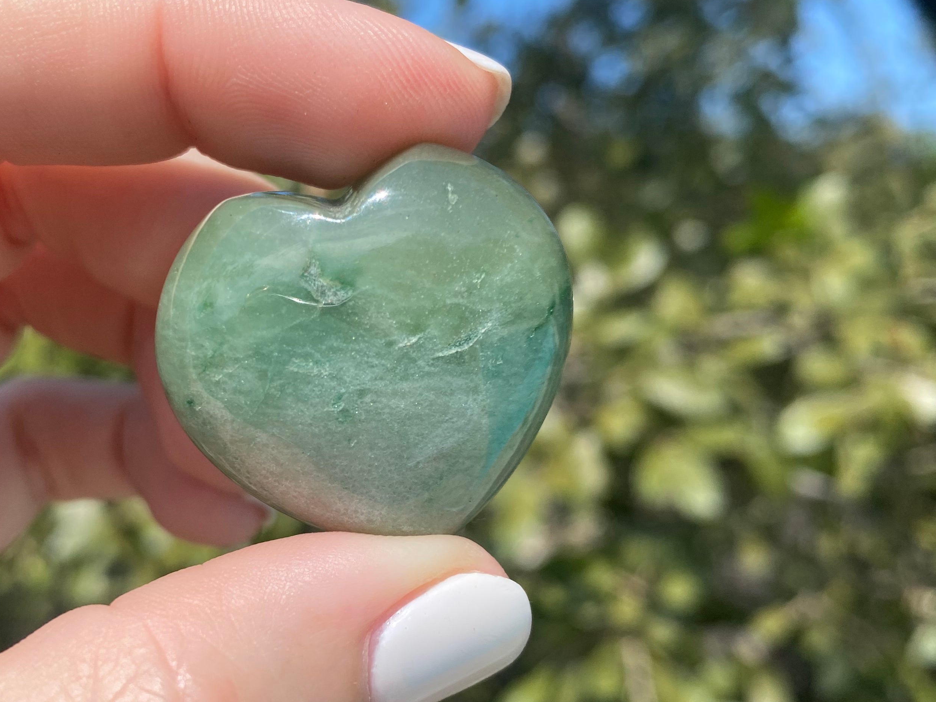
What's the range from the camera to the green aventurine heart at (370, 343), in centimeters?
It's 10.1 cm away.
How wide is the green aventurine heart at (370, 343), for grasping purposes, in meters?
I'd say 0.031 m.
